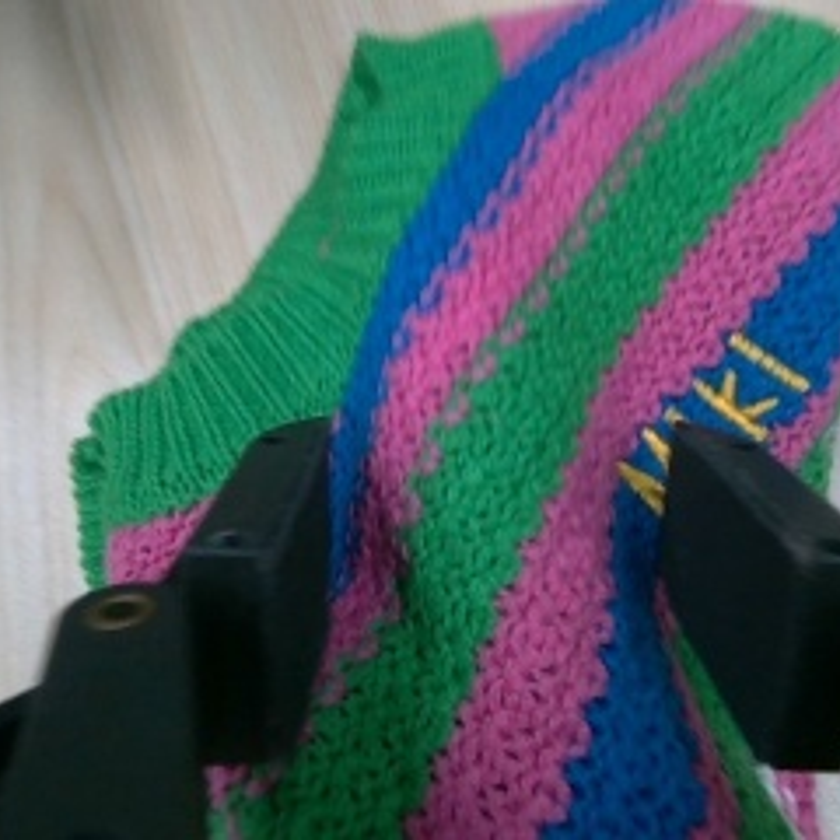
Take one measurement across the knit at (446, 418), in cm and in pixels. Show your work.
Real span ~ 11.0 cm
Endpoints: (92, 418), (834, 418)
Span in pixels = 834 - 92 = 742 px
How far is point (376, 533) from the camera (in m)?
0.091
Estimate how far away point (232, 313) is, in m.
0.128
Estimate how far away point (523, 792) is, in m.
0.077
